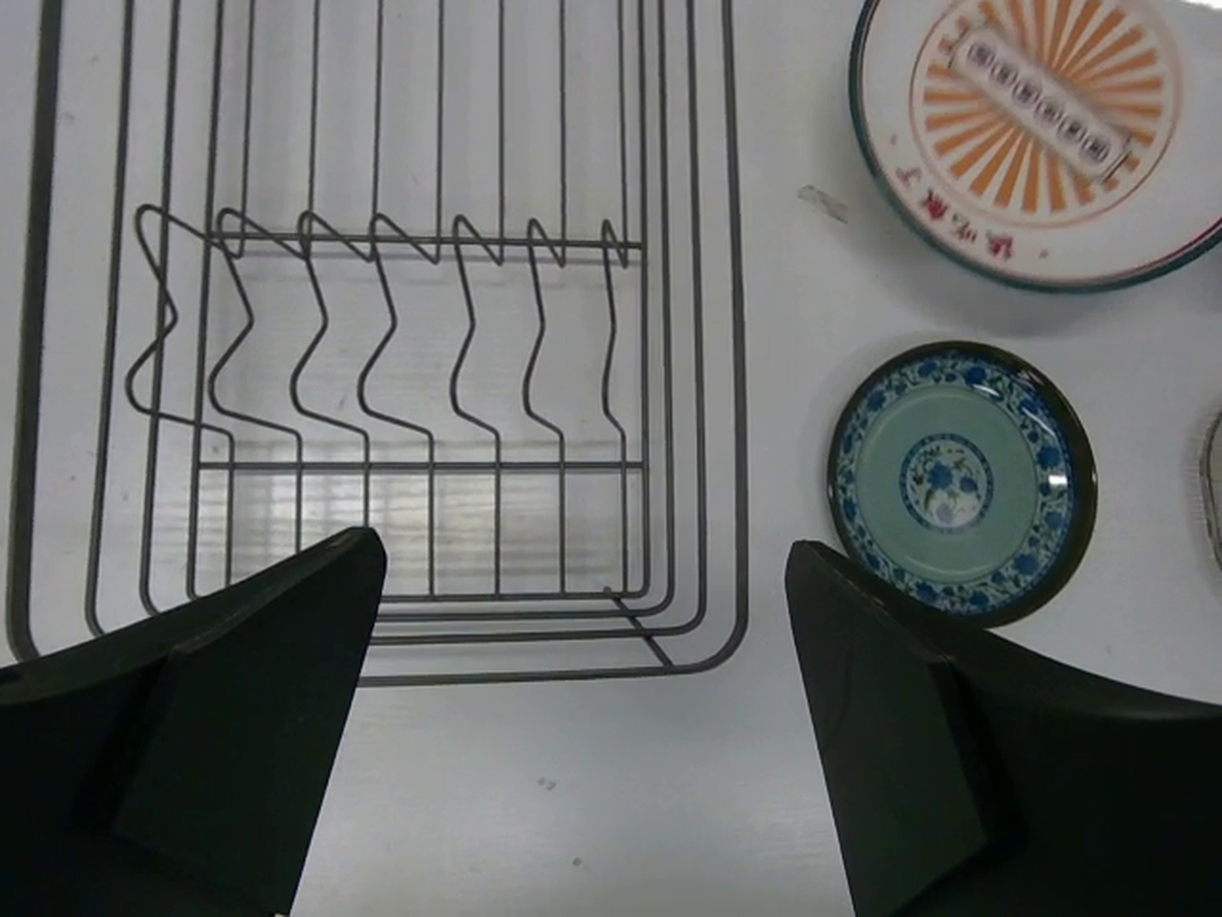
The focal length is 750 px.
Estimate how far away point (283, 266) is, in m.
0.37
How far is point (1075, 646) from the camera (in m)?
0.40
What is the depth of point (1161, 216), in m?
0.38
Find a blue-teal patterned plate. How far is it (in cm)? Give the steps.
Location: (961, 463)
Endpoints: (842, 415), (1089, 539)
Size in the image = sqrt((1089 - 842)**2 + (539 - 415)**2) = 276 px
Physical size ~ 15.0 cm
Depth = focal length * physical size / size in the image = 750 * 15.0 / 276 = 40.8 cm
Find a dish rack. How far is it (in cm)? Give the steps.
Location: (388, 266)
Endpoints: (21, 342), (741, 342)
Size in the image = 741 - 21 = 720 px
Physical size ~ 35.2 cm
Depth = focal length * physical size / size in the image = 750 * 35.2 / 720 = 36.7 cm
